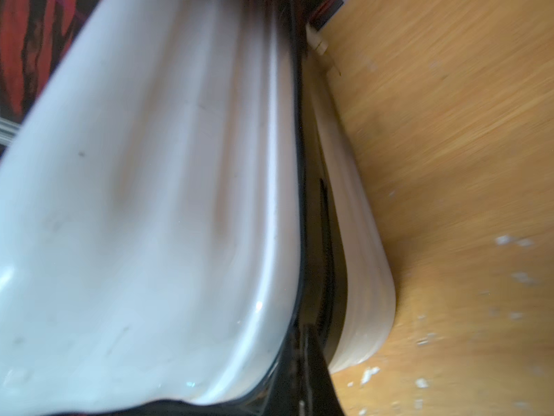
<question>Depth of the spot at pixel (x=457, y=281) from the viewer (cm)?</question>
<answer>approx. 16.9 cm</answer>
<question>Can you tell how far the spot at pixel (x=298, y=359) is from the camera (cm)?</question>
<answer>approx. 7.6 cm</answer>
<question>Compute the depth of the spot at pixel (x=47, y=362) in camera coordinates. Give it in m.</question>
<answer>approx. 0.066 m</answer>
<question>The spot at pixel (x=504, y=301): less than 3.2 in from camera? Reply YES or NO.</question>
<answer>NO</answer>
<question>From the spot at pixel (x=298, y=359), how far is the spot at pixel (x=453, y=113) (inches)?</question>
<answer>approx. 9.3 in</answer>
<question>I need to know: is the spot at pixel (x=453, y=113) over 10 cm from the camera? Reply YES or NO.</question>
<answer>YES</answer>
